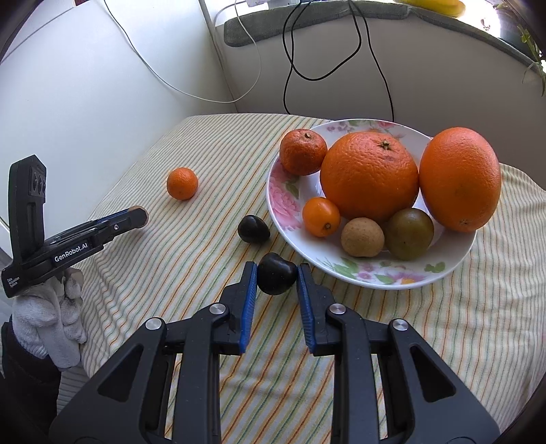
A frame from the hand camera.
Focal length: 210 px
Which of the two, the spot at <233, 278> or the spot at <102, 276>, is further from the camera? Reply in plain English.
That would be the spot at <102, 276>.
Which of the two, the spot at <234, 290> or the dark chestnut-looking fruit at <253, 229>, is further from the camera? Reply in plain English.
That would be the dark chestnut-looking fruit at <253, 229>.
Which of the two, the spot at <214, 164> or the spot at <421, 218>, is further from the camera? Reply in plain English.
That would be the spot at <214, 164>.
Which of the two, the spot at <398, 127> or the spot at <118, 127>, is further from the camera? Reply in plain English.
That would be the spot at <118, 127>.
How long would a straight line from the spot at <118, 127> to the spot at <233, 278> be? Reply in plain English.
About 0.363 m apart.
